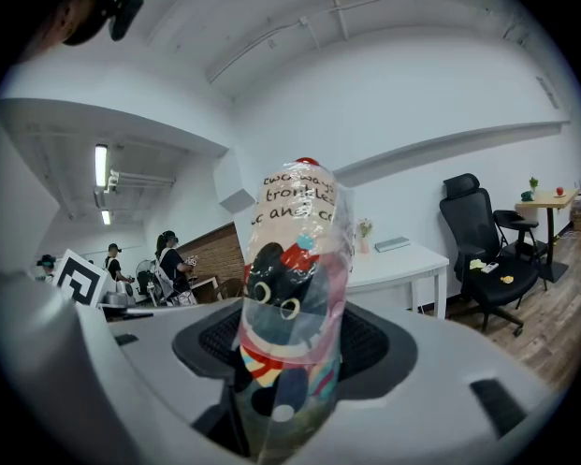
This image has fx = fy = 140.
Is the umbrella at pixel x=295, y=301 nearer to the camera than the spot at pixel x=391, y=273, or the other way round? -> the umbrella at pixel x=295, y=301
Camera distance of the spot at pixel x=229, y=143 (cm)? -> 135.3 cm
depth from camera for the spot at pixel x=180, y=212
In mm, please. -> 2370 mm
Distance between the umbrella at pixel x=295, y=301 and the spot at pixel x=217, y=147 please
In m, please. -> 1.716 m
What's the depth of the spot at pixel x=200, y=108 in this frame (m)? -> 1.062 m
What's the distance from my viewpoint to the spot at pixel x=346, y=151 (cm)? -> 101.1 cm
